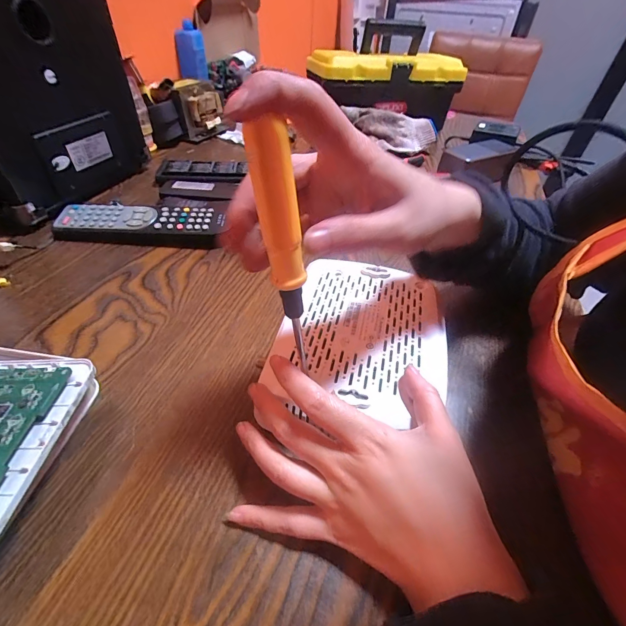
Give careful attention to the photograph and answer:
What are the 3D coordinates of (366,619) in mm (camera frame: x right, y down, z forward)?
(27, 154, 169)

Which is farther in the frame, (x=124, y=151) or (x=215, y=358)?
(x=124, y=151)

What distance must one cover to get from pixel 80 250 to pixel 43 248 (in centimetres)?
3.6

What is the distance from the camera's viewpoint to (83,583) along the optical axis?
0.172 meters

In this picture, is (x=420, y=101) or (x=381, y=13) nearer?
(x=420, y=101)

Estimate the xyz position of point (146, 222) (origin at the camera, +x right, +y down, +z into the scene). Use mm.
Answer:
(-187, -101, 378)

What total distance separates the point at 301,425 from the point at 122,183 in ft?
1.491

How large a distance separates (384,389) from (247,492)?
108 millimetres

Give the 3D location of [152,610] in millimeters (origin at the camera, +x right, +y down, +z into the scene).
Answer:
(-79, 147, 166)

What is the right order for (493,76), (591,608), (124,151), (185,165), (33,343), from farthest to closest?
(493,76) → (185,165) → (124,151) → (33,343) → (591,608)

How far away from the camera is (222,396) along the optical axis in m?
0.255

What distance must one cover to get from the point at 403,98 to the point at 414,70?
0.151ft

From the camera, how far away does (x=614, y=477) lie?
6.93 inches

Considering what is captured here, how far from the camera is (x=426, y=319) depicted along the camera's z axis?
27.5 cm

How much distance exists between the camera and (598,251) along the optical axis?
0.658ft

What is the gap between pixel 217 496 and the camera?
20.5 cm

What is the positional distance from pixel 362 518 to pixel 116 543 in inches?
5.36

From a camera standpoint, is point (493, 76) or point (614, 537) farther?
point (493, 76)

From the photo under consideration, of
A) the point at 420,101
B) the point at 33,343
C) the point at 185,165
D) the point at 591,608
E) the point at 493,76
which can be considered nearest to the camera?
the point at 591,608

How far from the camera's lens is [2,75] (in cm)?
31.1

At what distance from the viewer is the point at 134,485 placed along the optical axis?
20.7cm

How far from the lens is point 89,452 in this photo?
0.217 meters

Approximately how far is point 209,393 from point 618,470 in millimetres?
251
